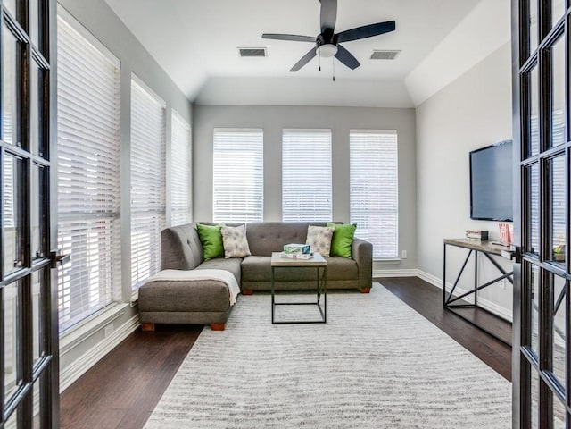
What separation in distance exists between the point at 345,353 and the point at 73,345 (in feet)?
6.24

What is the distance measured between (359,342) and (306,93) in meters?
3.68

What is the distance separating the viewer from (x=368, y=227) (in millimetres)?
4918

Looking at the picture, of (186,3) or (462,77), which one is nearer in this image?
(186,3)

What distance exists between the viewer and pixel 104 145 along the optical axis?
2.41m

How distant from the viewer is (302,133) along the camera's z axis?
4.86 meters

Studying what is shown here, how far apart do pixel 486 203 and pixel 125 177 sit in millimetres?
3687

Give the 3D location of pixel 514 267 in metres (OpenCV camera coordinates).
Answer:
(0.86, 0.20, 1.11)

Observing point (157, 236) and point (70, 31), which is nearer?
point (70, 31)

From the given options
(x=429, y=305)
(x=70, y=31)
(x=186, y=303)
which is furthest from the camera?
(x=429, y=305)

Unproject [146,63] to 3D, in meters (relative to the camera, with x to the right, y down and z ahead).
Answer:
(-1.42, -1.55, 3.04)

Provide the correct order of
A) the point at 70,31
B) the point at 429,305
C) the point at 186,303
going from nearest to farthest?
the point at 70,31
the point at 186,303
the point at 429,305

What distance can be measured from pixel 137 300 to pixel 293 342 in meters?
1.52

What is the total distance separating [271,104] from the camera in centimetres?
477

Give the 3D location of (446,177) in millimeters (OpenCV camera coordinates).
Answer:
(2210, -508, 4066)

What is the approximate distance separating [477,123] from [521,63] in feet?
9.13

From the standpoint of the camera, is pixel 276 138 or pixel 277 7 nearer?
pixel 277 7

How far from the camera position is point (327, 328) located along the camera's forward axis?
2.76 m

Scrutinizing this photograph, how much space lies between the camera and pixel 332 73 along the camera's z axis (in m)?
4.27

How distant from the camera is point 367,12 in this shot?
294 cm

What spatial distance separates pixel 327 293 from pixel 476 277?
1.74 meters

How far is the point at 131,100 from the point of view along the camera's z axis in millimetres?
2824

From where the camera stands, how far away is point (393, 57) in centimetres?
385
